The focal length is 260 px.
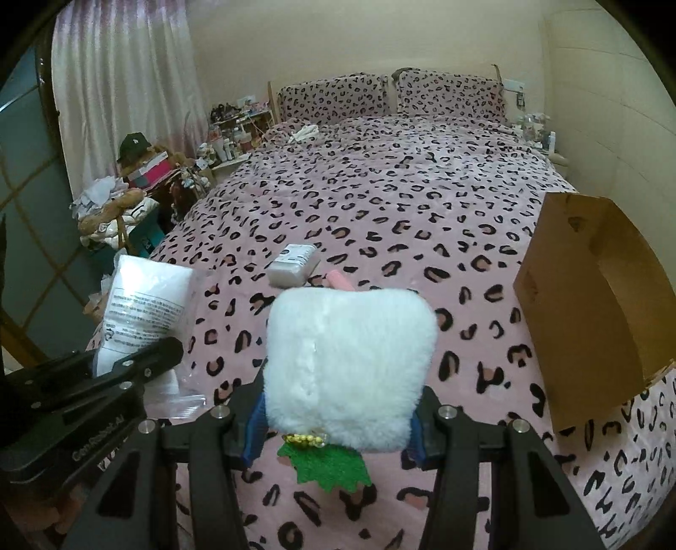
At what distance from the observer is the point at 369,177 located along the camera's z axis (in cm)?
66.0

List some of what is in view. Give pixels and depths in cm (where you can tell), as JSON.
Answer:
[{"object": "pink leopard-print bedspread", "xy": [423, 212], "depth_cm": 49.7}, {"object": "white fluffy pouch", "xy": [351, 368], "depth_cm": 8.2}, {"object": "small white box", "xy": [294, 265], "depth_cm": 40.3}, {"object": "open brown cardboard box", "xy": [592, 296]}]

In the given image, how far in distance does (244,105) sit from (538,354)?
220.6 cm

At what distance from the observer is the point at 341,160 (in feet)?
2.719

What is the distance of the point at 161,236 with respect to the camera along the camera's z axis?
1145 millimetres

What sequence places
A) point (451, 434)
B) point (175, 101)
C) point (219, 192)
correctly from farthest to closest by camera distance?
point (175, 101) → point (219, 192) → point (451, 434)

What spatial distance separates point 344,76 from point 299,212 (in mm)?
1381

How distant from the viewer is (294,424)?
81 millimetres

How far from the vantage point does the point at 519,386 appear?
234mm

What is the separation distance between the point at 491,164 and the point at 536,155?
0.355 m

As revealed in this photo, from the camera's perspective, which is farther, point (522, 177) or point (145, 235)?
point (145, 235)

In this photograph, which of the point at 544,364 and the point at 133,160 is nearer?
the point at 544,364

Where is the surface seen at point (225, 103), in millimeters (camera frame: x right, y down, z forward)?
(-865, -1514, 1556)

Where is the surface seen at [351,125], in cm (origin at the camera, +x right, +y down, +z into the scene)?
(10.3, -90.1, 119.9)

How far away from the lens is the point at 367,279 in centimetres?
39.3

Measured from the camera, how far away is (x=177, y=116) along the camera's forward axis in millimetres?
1278

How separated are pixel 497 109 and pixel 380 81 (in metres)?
0.771

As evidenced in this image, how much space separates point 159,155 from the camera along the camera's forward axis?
1094 mm
